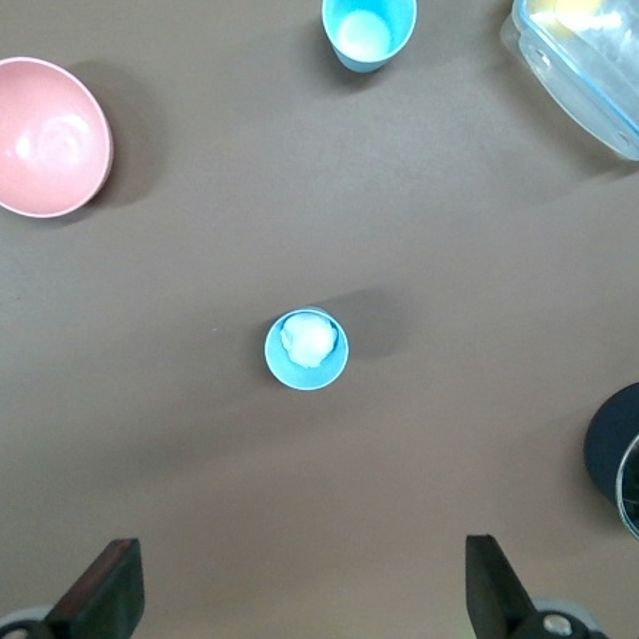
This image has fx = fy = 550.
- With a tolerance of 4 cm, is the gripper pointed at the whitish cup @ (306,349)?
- yes
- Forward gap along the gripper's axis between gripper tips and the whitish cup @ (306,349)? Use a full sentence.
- The remaining forward travel before the fingers are even with the whitish cup @ (306,349) is 42.6 cm.
